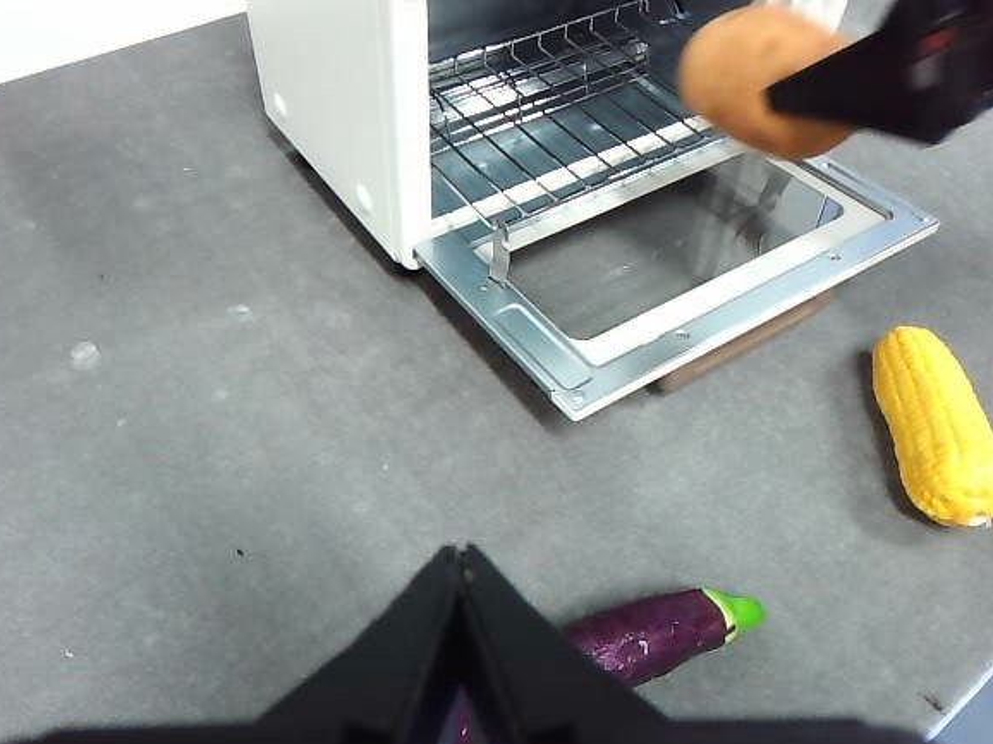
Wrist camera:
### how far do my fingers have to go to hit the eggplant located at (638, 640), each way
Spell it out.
Seventy-three millimetres right / one hundred thirty-one millimetres down / one hundred sixty-six millimetres forward

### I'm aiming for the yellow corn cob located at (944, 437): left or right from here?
Right

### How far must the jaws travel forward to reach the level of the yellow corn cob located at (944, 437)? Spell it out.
Two hundred fifty-seven millimetres

